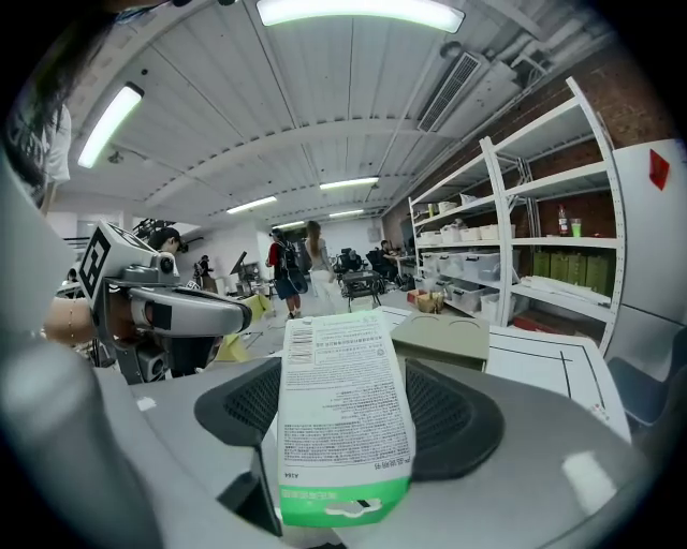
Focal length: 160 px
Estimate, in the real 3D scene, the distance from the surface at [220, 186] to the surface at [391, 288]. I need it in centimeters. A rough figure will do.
It comes to 447 centimeters.
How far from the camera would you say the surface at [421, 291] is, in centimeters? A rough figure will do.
It's about 276 centimeters away.
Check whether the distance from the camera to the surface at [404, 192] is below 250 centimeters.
no
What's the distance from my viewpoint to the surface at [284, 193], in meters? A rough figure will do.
Somewhere near 3.79 meters.
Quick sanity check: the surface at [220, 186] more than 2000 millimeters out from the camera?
yes
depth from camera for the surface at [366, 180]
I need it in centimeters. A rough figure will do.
I'd estimate 305 centimeters.
